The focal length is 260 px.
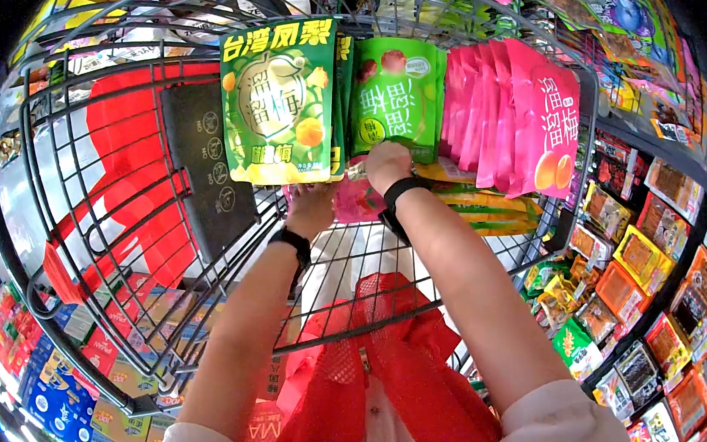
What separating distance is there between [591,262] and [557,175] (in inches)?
36.22

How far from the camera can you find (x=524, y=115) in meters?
0.273

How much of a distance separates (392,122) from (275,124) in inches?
9.00

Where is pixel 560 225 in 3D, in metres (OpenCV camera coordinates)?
(0.399, -0.003, 0.388)

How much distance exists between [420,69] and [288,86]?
25.2 cm

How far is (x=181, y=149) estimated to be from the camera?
27.8cm

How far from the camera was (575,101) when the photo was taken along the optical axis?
10.60 inches

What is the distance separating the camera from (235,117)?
1.107ft

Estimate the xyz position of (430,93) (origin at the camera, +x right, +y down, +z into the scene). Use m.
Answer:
(0.141, -0.241, 0.433)

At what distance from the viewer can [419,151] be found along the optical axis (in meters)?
0.482

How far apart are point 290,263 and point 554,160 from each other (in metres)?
0.407

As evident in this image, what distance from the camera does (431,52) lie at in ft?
1.342

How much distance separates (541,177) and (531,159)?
34 mm

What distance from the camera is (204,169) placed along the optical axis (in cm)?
31.9

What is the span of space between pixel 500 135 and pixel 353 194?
1.020 feet

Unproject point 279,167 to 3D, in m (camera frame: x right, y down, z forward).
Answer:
(-0.100, -0.073, 0.342)

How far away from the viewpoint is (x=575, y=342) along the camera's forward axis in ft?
2.562

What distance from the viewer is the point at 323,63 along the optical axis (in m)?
0.300
